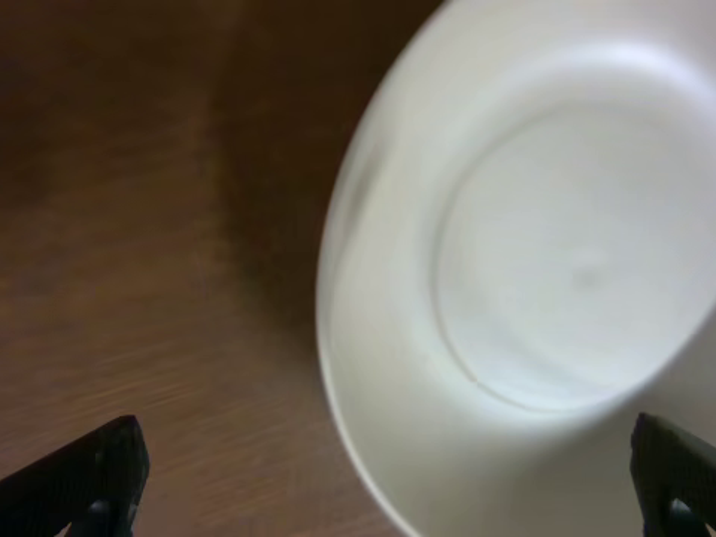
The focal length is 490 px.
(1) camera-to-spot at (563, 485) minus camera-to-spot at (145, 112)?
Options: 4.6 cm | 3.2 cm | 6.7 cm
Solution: 4.6 cm
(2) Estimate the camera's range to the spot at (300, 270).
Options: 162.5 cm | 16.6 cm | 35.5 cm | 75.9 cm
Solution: 16.6 cm
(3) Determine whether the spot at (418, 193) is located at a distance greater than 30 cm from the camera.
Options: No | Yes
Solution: No
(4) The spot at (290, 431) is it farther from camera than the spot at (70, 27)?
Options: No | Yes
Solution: Yes
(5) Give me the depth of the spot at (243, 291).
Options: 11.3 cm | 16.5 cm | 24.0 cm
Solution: 16.5 cm
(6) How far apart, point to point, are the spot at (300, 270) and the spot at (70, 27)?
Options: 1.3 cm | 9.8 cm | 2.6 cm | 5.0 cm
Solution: 9.8 cm
